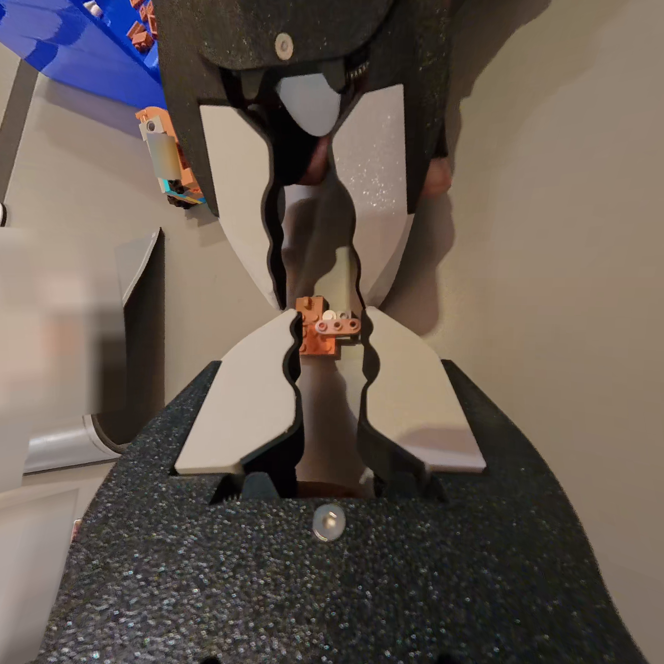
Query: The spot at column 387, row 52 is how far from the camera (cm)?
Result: About 8.7 centimetres
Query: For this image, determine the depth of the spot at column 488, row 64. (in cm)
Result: About 16.5 centimetres
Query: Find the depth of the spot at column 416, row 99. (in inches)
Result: About 3.6 inches
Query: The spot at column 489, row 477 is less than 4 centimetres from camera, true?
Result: Nope
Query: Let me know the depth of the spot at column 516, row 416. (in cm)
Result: About 12.7 centimetres
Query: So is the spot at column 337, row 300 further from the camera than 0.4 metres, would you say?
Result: Nope
